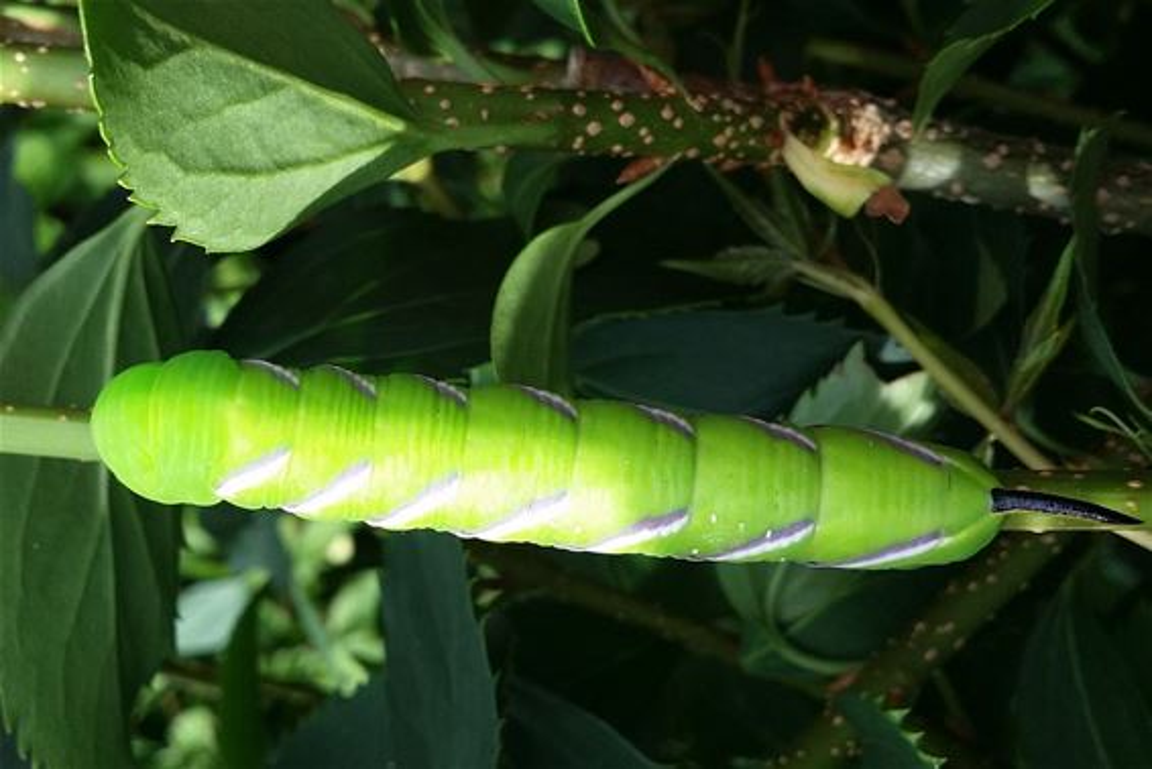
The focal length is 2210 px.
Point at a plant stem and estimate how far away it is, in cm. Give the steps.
Pixel: (923, 357)
Endpoints: (796, 261), (1049, 468)
Apparent size = √((1049 − 796)² + (468 − 261)²) = 327 px
Physical size ≈ 2.8 cm
Distance from the camera = focal length × physical size / apparent size = 2210 × 2.8 / 327 = 18.9 cm
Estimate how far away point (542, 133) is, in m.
0.177
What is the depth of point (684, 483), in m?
0.169
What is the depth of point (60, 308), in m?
0.202
